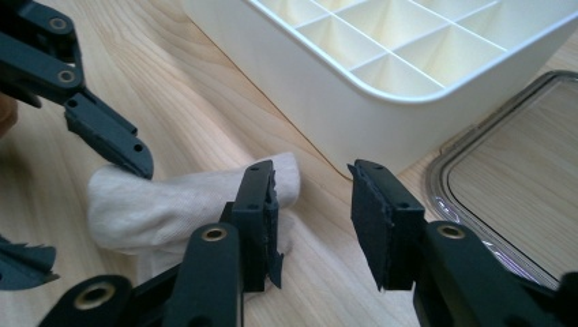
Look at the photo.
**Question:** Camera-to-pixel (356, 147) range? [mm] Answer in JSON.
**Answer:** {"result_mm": 160}

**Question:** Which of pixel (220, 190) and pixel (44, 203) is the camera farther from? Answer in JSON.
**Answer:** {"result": "pixel (44, 203)"}

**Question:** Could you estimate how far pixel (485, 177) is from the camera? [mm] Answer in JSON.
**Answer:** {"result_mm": 189}

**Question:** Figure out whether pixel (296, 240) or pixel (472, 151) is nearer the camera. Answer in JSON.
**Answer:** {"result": "pixel (296, 240)"}

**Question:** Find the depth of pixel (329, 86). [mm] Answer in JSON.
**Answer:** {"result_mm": 145}

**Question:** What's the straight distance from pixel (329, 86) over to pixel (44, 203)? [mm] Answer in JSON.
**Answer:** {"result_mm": 181}

